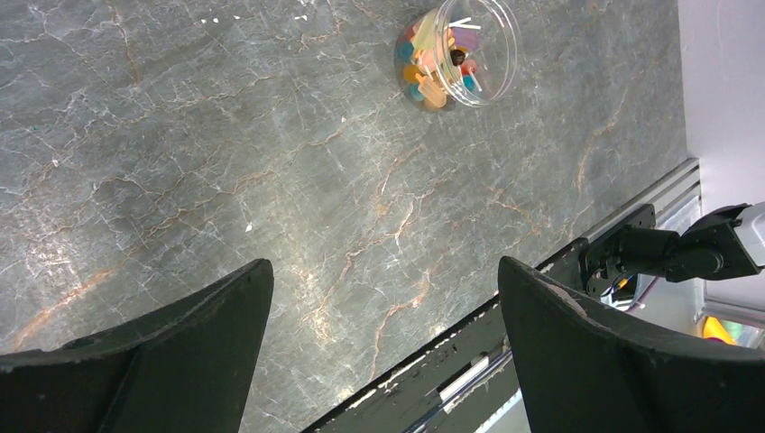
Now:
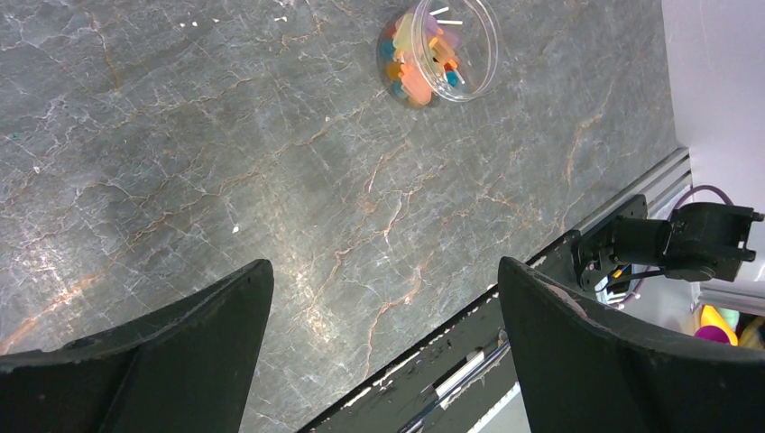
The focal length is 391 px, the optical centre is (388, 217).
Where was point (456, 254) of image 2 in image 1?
[464, 259]
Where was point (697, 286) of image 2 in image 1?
[701, 296]
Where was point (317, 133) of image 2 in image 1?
[333, 134]
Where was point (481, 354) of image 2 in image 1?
[485, 359]
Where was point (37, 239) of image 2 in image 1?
[53, 232]
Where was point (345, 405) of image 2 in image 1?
[350, 406]
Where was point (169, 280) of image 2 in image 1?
[181, 277]
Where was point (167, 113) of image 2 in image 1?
[185, 109]
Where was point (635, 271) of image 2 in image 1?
[641, 280]
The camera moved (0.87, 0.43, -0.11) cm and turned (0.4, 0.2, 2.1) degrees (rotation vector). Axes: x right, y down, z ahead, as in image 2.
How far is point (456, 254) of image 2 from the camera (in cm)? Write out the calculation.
In image 1: (464, 259)
Lens distortion: small
Without the rotation = (464, 259) rotated by (-0.4, -0.2, -2.1) degrees = (464, 259)
Shift in x = 464 - 456 = 8 px, too small to triangulate
Estimated depth: about 38.0 cm
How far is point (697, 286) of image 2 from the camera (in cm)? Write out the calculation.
In image 1: (701, 296)
Lens distortion: small
Without the rotation = (701, 296) rotated by (-0.4, -0.2, -2.1) degrees = (702, 287)
Shift in x = 702 - 697 = 5 px, too small to triangulate
Estimated depth: about 74.3 cm
